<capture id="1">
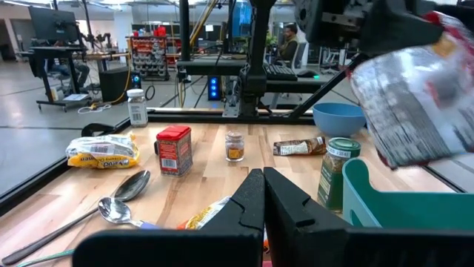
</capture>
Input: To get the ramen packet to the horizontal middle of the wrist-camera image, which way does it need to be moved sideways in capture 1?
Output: left
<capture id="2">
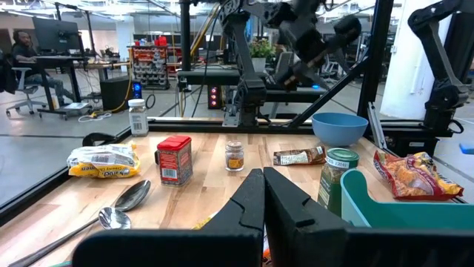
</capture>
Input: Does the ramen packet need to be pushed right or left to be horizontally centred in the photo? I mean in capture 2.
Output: right
